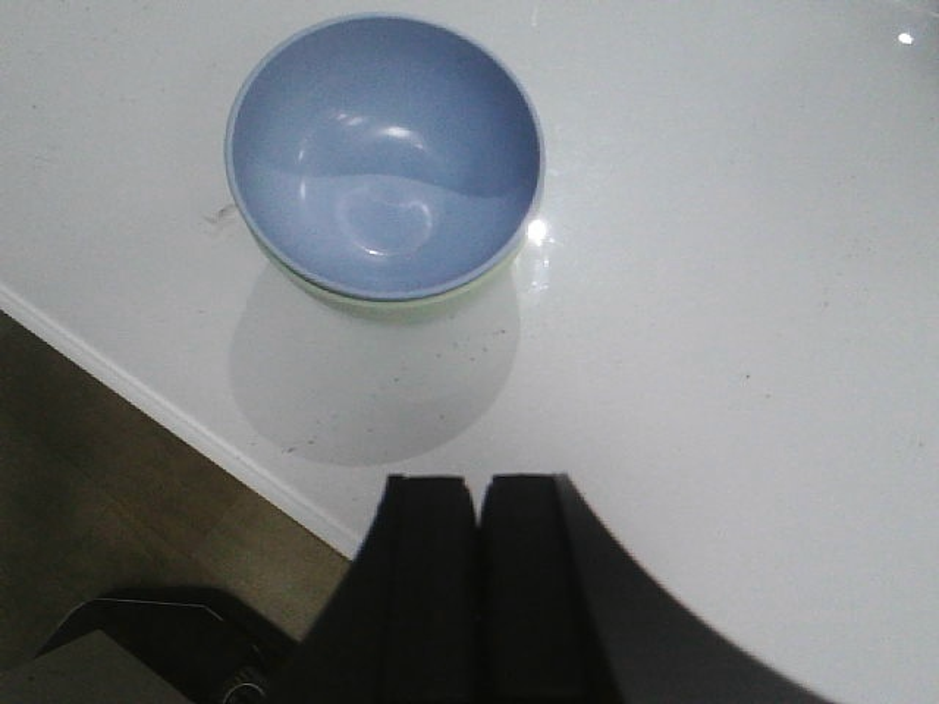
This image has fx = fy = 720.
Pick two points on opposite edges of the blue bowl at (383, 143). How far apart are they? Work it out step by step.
True span ≈ 13.4 cm
Edges: (226, 158), (540, 158)
Apparent span = 540 - 226 = 314 px
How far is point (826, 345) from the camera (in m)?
0.36
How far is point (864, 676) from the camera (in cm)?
29.9
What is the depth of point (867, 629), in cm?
30.6
